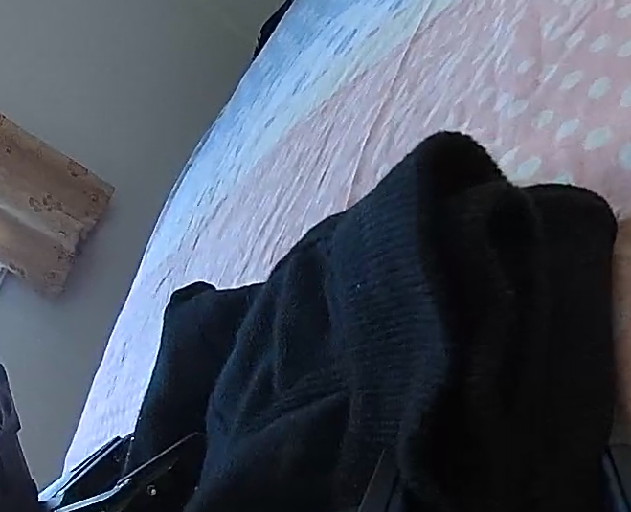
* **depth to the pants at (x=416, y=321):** 4.6 in
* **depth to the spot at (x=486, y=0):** 12.9 in
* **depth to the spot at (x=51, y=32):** 74.4 in
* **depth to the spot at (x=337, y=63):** 20.8 in
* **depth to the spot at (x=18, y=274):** 61.8 in
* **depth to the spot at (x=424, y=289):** 4.6 in
